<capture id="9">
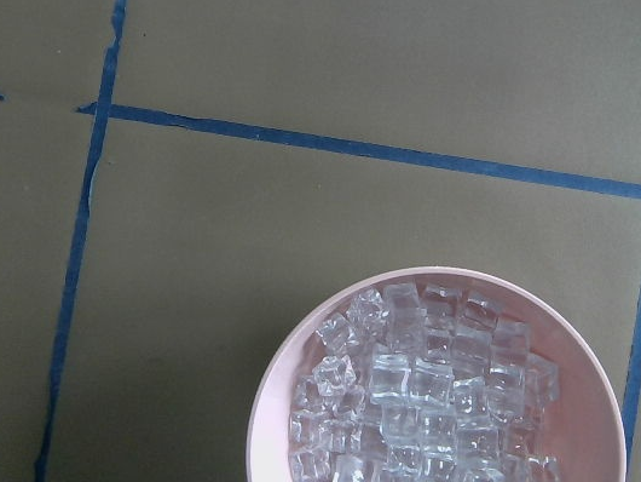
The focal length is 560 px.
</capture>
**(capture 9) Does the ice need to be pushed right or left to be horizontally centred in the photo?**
left

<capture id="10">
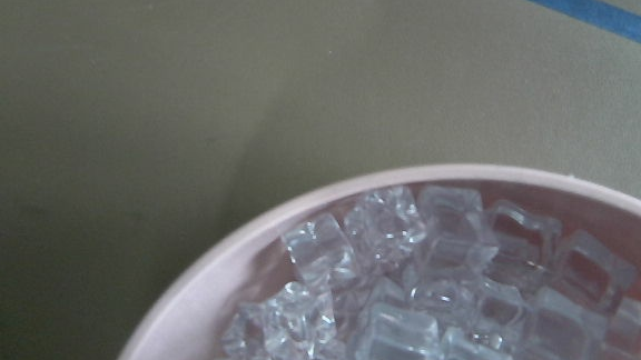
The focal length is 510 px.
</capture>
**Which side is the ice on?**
right

